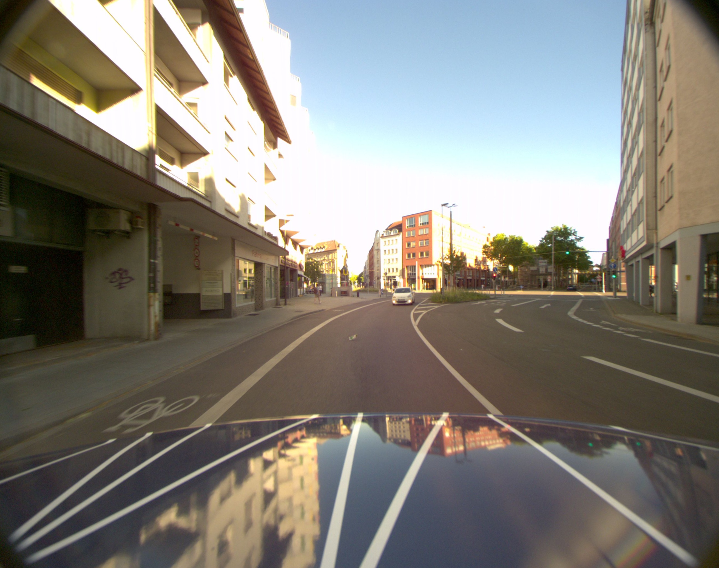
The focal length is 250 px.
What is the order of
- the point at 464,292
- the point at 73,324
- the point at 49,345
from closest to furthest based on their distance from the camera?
1. the point at 49,345
2. the point at 73,324
3. the point at 464,292

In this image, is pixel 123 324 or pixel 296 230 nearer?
pixel 123 324

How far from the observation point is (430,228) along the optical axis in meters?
69.9

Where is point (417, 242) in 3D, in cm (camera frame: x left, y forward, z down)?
(-1635, 7273, -1265)

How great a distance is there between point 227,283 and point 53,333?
5962mm

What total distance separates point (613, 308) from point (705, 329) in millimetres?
9396

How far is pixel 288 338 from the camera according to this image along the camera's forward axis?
845 cm

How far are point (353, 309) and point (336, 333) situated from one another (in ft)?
31.7

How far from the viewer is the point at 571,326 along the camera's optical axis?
10492 mm

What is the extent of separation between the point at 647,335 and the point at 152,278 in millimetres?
15997

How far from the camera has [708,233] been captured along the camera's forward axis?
9.14 m

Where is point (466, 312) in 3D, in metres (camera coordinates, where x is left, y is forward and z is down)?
(-6.48, 15.49, 1.56)

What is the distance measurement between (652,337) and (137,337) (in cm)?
1572

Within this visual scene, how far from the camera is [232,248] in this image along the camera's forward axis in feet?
38.9

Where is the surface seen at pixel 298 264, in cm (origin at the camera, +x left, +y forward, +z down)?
(800, 3215, -281)

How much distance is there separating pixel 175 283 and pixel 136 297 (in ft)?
17.8

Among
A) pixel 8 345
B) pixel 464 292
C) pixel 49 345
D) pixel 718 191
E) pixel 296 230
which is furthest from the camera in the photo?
pixel 464 292

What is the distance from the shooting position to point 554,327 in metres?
10.1

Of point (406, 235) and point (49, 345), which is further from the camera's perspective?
point (406, 235)

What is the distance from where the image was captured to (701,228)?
932 cm

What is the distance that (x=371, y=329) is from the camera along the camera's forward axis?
9.82 m

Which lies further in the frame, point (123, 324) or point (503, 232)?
point (503, 232)

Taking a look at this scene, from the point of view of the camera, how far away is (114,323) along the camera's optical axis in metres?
6.69
